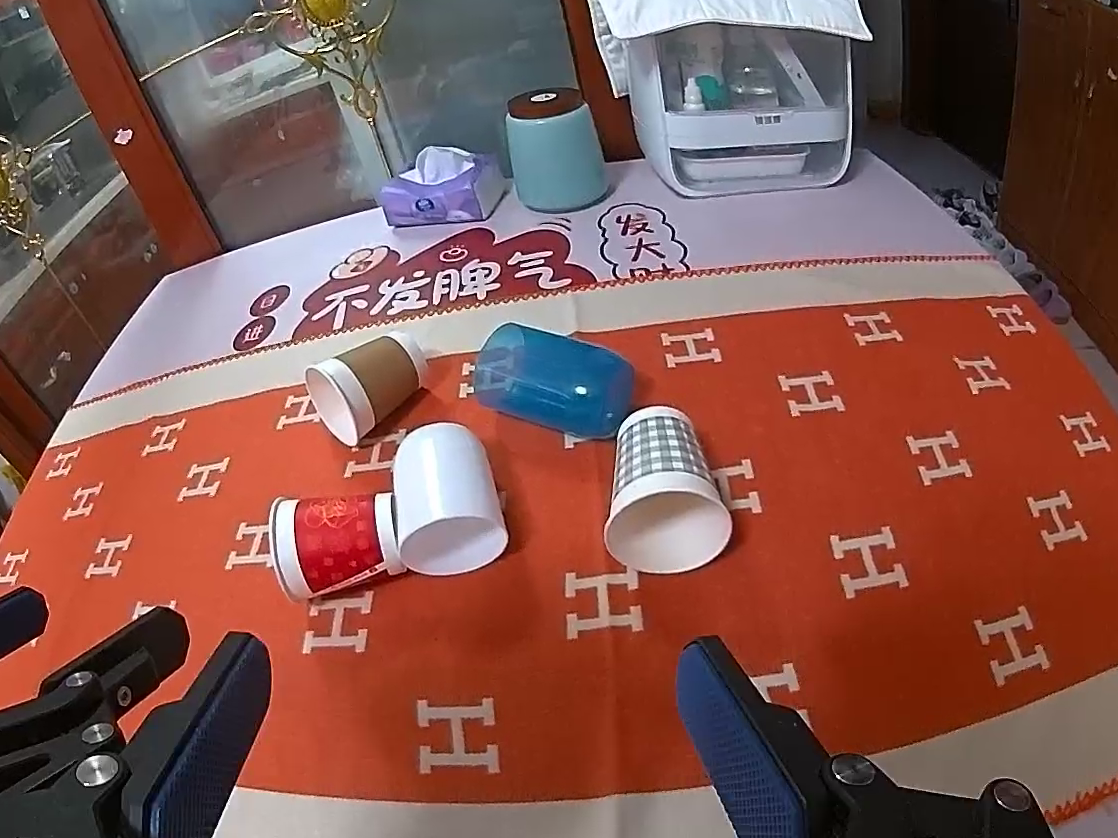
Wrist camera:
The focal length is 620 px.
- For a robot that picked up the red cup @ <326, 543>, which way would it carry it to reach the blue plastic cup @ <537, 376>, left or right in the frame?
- right
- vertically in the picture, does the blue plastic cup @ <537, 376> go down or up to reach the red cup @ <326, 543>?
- down
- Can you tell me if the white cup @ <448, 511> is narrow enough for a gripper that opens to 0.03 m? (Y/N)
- N
